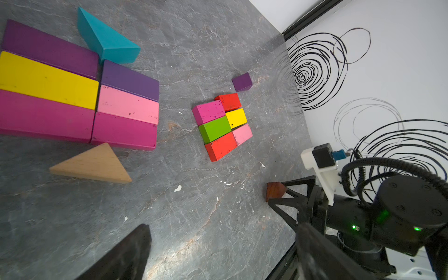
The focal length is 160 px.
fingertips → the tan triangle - 11.8 centimeters
